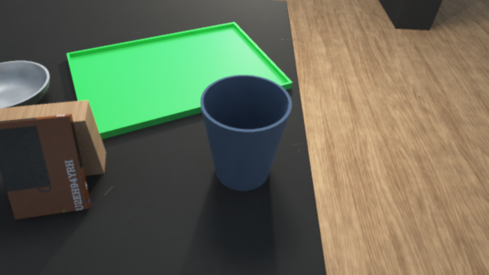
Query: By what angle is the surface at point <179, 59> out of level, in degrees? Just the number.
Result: 0
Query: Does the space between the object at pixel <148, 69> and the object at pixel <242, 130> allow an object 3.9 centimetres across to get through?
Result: yes
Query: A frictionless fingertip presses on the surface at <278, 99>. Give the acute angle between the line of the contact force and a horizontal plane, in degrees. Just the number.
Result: 8
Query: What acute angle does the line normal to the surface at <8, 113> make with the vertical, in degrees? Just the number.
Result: 0
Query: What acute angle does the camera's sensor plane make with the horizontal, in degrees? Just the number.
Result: 46
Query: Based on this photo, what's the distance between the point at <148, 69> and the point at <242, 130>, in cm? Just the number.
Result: 29.2
